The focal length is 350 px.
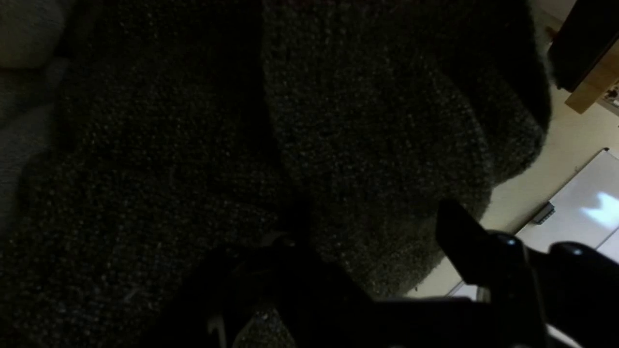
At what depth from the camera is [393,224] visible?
172 millimetres

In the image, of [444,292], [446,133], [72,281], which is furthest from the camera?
[444,292]

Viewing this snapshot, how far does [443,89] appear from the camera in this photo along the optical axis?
0.163 metres

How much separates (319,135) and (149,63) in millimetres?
99

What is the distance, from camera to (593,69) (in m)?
0.430

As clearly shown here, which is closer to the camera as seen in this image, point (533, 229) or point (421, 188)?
point (421, 188)

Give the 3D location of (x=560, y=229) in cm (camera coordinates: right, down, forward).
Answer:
(125.2, 26.6, 179.1)

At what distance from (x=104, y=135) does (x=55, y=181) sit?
0.028 m

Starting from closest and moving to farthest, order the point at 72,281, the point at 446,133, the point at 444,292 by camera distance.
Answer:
the point at 72,281, the point at 446,133, the point at 444,292

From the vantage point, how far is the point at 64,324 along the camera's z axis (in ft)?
0.418

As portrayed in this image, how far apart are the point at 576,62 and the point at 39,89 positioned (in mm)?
549

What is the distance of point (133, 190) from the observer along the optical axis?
152 mm

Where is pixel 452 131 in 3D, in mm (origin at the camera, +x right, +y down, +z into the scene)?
(63, -21, 161)

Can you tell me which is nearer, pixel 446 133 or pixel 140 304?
pixel 140 304

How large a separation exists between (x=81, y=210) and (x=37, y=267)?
0.025 meters

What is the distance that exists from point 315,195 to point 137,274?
7.8 cm

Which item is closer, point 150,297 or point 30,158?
point 150,297

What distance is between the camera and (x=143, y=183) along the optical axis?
155 millimetres

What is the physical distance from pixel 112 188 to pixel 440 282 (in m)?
1.786

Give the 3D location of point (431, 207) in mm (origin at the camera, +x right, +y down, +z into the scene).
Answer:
(57, 15, 169)

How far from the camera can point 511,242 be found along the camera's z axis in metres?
0.122

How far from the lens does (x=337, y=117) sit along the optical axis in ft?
0.524

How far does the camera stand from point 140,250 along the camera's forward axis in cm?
14.2
